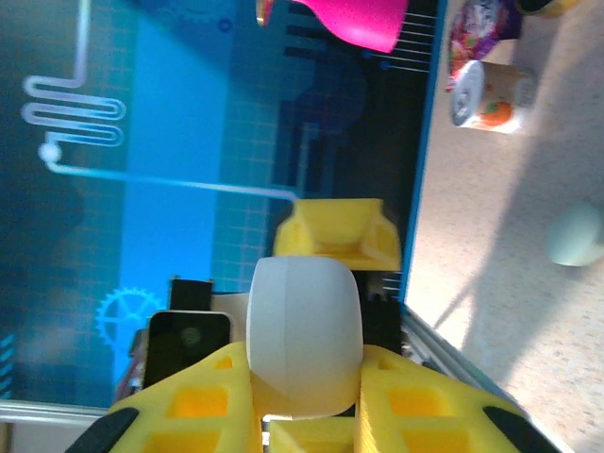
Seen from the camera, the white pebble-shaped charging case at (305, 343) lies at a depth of 0.08 meters.
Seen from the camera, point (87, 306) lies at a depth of 0.79 meters.
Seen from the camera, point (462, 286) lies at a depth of 0.51 meters.
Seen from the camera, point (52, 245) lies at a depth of 0.77 meters.
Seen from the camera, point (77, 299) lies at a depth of 0.78 meters.
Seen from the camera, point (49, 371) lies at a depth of 0.80 meters.
